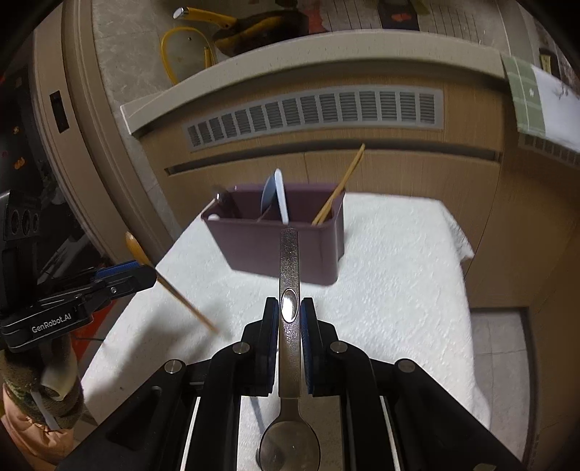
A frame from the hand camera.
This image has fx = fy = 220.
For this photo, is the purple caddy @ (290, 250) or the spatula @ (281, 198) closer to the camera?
The purple caddy.
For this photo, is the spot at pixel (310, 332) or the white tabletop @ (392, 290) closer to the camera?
The spot at pixel (310, 332).
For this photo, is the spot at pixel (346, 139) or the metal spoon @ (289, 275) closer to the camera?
The metal spoon @ (289, 275).
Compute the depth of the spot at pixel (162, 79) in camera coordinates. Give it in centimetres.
Approx. 53.6 centimetres.
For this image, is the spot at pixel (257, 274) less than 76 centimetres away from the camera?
Yes.
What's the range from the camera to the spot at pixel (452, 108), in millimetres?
Approx. 265 millimetres.
